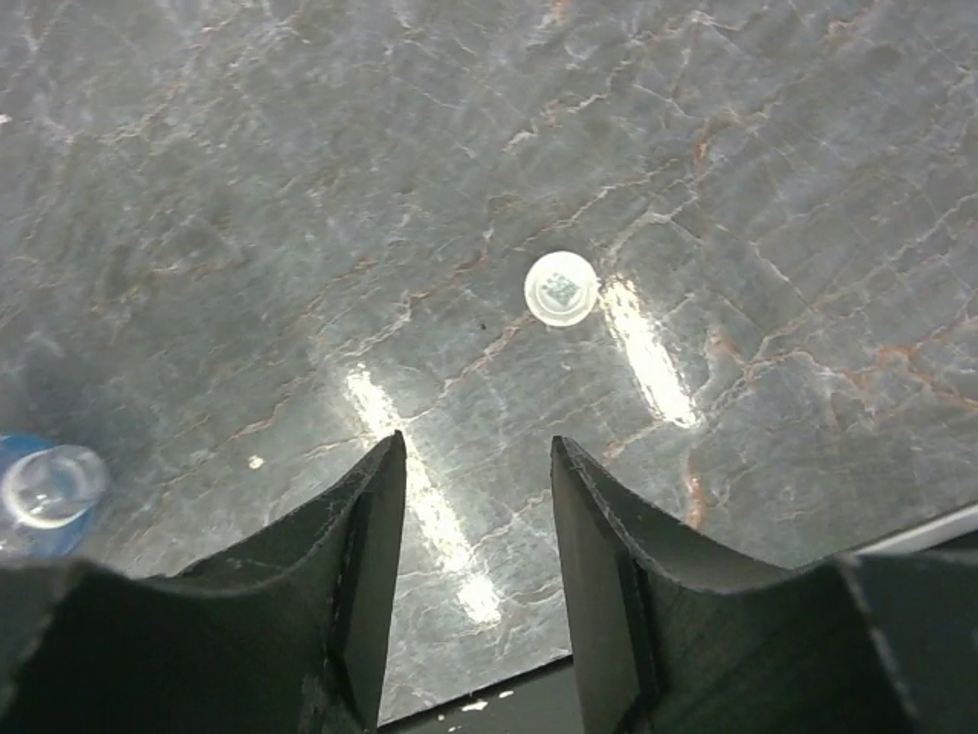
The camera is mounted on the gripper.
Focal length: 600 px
If the bottle at (52, 485) were pushed directly away from the tiny cap at (561, 279), would it move to the right or left in the image? Answer: left
To make the bottle at (52, 485) bump the tiny cap at (561, 279) by a sideways shove, should the shove go leftward or rightward, as the camera sees it? Answer: rightward
